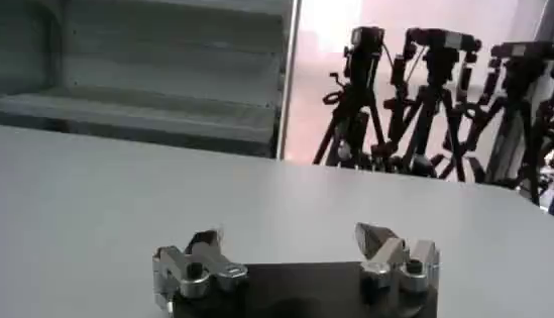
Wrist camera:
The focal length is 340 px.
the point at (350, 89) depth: 108.7 centimetres
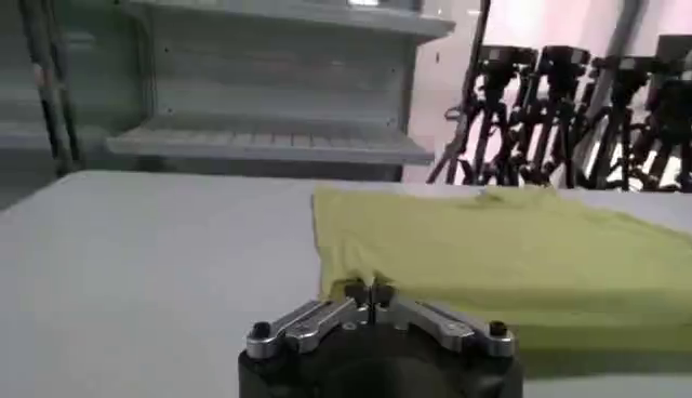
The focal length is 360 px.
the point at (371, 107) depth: 135.1 centimetres
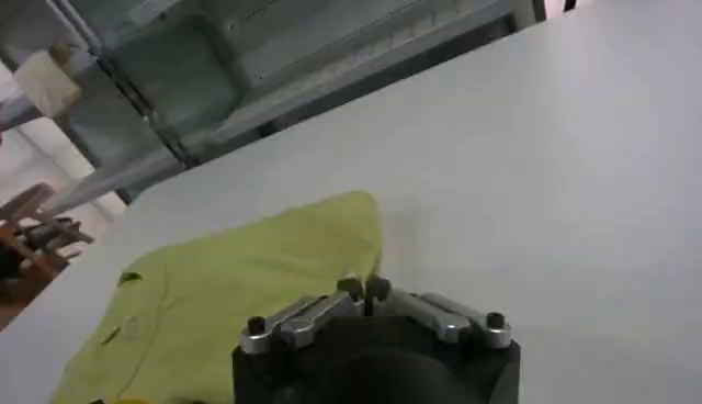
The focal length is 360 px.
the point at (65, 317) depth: 41.4 centimetres
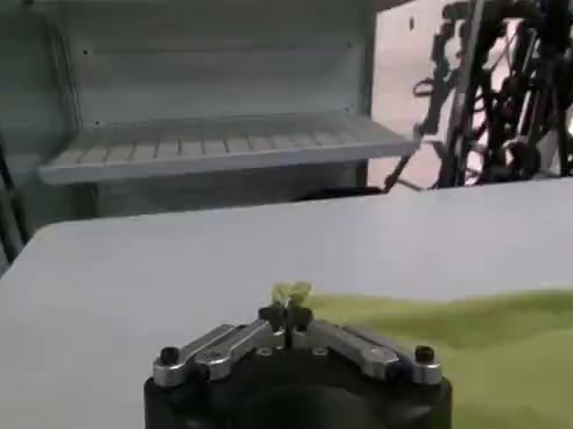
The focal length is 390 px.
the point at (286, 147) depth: 95.7 centimetres
